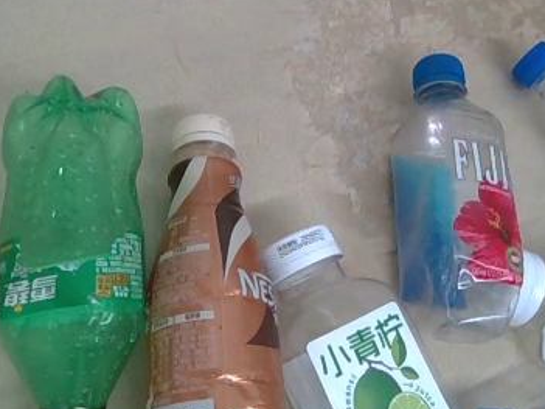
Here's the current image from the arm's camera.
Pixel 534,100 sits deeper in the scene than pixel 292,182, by 7.7cm.
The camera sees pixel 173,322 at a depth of 24.6cm.
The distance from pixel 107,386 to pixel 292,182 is 15.0cm.
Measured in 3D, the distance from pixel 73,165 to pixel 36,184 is 1.7cm.
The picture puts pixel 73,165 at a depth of 24.8cm.
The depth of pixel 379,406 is 27.2cm.
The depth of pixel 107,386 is 24.7cm.
